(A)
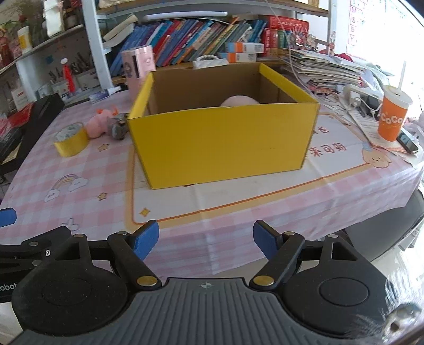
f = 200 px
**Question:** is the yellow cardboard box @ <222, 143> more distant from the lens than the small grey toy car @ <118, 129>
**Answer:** No.

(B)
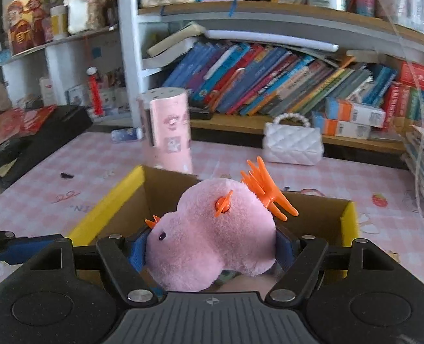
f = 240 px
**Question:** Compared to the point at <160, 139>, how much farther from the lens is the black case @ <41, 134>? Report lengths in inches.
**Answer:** That's about 7.4 inches.

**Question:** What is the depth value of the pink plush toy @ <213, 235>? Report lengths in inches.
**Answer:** Maybe 4.2 inches.

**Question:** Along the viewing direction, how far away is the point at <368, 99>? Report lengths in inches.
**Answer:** Around 19.6 inches.

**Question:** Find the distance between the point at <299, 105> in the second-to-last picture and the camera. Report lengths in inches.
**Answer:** 8.4 inches or so.

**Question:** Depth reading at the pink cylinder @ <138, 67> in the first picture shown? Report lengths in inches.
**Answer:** Its depth is about 16.8 inches.

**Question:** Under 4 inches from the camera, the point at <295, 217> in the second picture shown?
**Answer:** No.

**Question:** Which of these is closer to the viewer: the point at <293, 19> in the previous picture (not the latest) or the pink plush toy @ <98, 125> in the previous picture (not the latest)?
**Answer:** The pink plush toy @ <98, 125> in the previous picture (not the latest), I think.

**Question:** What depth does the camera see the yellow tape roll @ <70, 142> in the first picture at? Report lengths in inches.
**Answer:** It's 13.9 inches away.

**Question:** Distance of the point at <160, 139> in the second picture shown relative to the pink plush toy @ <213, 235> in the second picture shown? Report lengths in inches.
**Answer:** ~11.8 inches

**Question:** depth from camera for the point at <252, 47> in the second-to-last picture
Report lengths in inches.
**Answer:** Somewhere near 25.0 inches.

